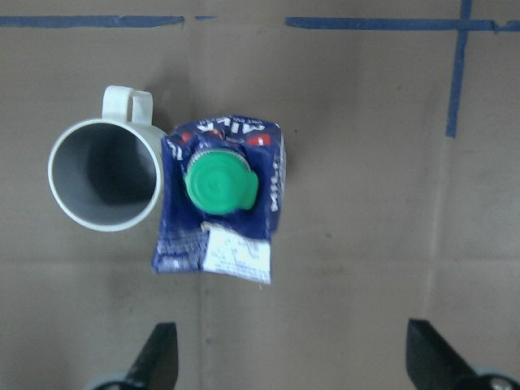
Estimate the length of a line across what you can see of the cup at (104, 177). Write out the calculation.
True span ≈ 10.6 cm
Edges: (102, 231), (110, 86)
Span in the image = sqrt((110 - 102)^2 + (231 - 86)^2) = 145 px
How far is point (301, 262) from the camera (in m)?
0.389
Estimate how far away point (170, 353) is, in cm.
13.7
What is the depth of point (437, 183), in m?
0.374
